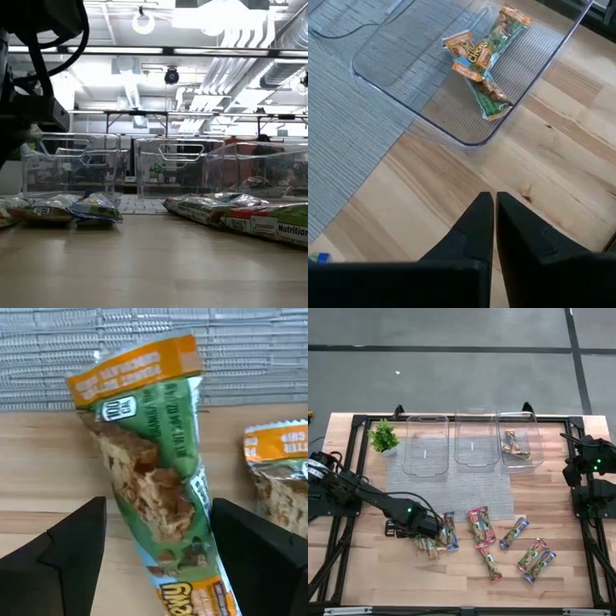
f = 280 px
<question>Relative to my fingertips, how far to the side is the green bar at (157, 500) in cm?</question>
<answer>left 0.4 cm</answer>
<question>In the image, to point at the green bar at (157, 500), up or down for the end effector?</question>
<answer>up</answer>
